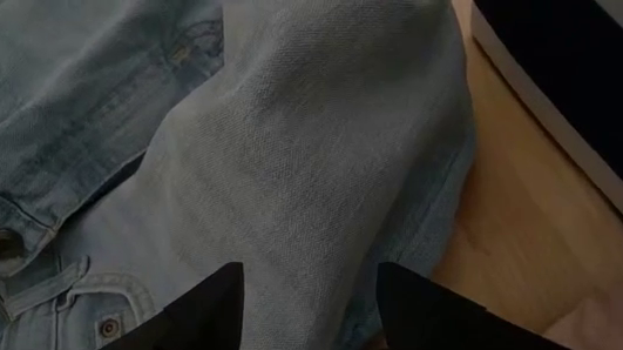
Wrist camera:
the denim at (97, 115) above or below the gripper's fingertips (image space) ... above
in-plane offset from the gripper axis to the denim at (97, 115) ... 105mm left, 33mm up
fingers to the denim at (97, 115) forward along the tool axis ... 113mm
